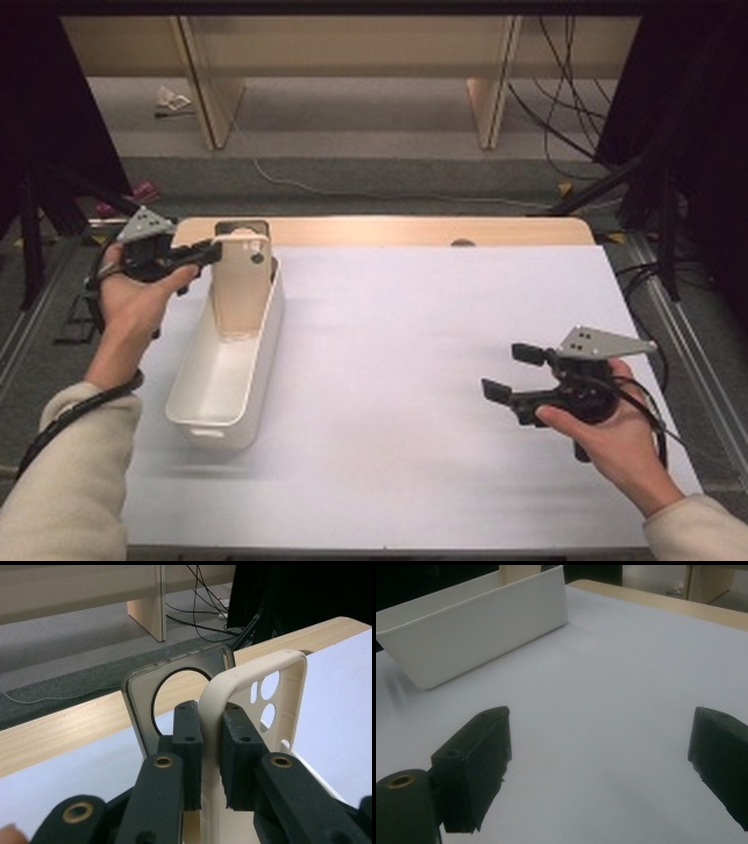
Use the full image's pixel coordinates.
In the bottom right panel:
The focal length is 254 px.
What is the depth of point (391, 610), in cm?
35.4
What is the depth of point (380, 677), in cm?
40.3
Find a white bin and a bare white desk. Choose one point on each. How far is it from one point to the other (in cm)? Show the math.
White bin: at (472, 622), depth ≈ 33.8 cm
Bare white desk: at (611, 699), depth ≈ 28.5 cm
Difference across the image ≈ 20.8 cm
Depth difference = 33.8 - 28.5 = 5.3 cm
Straight-line distance = √(difference across the image² + depth difference²) = √(20.8² + 5.3²) = 21.5 cm
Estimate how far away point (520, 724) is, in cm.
27.6
